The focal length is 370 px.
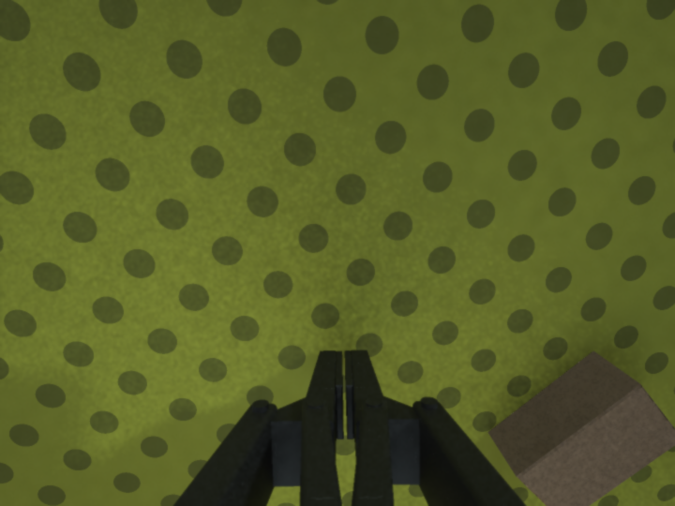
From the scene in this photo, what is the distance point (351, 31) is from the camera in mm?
126

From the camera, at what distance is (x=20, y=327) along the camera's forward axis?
5.72 inches

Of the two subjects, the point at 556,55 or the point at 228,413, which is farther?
the point at 228,413

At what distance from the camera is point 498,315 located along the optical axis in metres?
0.16

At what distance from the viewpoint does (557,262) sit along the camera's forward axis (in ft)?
0.52

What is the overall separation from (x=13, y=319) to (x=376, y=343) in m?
0.15

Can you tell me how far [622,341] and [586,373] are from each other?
0.03 metres

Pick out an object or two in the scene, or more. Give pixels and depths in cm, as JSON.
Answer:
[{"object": "box", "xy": [583, 434], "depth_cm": 15.0}]

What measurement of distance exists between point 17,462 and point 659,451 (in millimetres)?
279

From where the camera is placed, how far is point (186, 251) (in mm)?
142

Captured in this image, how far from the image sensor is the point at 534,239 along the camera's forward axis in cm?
15.3

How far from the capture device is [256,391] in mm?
162

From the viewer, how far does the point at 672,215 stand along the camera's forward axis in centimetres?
15.5

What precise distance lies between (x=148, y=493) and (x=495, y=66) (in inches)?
9.30

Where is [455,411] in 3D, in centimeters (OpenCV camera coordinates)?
(5.6, 7.6, 17.4)

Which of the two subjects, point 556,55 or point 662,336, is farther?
point 662,336

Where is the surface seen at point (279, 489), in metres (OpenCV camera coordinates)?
(-0.028, 0.115, 0.178)
